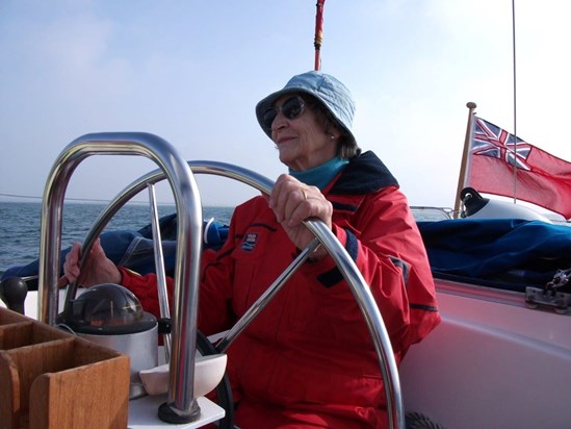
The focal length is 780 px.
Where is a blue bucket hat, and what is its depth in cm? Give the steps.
Location: (318, 91)
Opposite edges: (261, 100), (354, 101)
Apparent size = √((354 - 261)² + (101 - 100)²) = 93 px
Real size ≈ 26.8 cm
Distance = focal length · real size / apparent size = 780 · 26.8 / 93 = 224.8 cm
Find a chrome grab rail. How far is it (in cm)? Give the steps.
Location: (183, 257)
Opposite edges: (92, 134), (198, 415)
Apparent size = √((198 - 92)² + (415 - 134)²) = 300 px
Real size ≈ 56.8 cm
Distance = focal length · real size / apparent size = 780 · 56.8 / 300 = 147.7 cm
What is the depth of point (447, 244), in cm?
290.4
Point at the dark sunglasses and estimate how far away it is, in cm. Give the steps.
Location: (286, 109)
Opposite edges: (262, 121), (303, 102)
Apparent size = √((303 - 262)² + (121 - 102)²) = 45 px
Real size ≈ 13.0 cm
Distance = focal length · real size / apparent size = 780 · 13.0 / 45 = 225.3 cm
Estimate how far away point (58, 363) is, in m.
1.387
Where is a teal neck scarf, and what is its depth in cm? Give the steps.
Location: (320, 173)
Opposite edges: (297, 179), (347, 162)
Apparent size = √((347 - 297)² + (179 - 162)²) = 53 px
Real size ≈ 15.0 cm
Distance = focal length · real size / apparent size = 780 · 15.0 / 53 = 220.8 cm
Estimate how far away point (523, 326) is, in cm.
226.9
